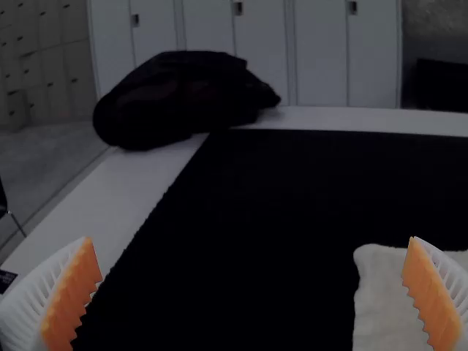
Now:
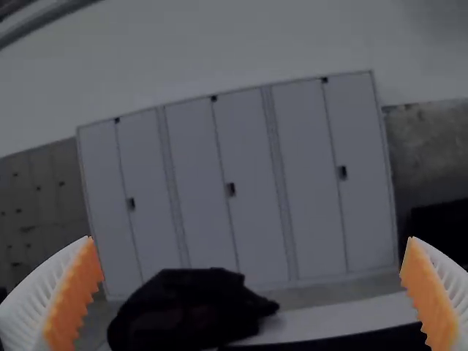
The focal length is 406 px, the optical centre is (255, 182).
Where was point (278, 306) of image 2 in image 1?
[279, 98]
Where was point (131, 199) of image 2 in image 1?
[136, 15]
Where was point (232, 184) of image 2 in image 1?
[239, 3]
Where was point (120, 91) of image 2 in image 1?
out of view
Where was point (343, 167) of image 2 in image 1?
[354, 3]
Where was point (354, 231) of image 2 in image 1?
[358, 65]
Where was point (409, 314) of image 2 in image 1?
[418, 128]
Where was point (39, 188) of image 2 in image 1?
[43, 13]
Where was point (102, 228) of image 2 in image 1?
[103, 45]
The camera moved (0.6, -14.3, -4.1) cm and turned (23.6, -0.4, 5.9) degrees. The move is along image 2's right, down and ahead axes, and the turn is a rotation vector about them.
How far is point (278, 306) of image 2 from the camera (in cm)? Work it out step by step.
In image 1: (279, 98)
Lens distortion: too large to triangulate
Estimated depth ≈ 114.8 cm
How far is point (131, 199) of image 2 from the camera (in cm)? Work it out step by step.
In image 1: (136, 15)
Lens distortion: too large to triangulate
Estimated depth ≈ 378.2 cm
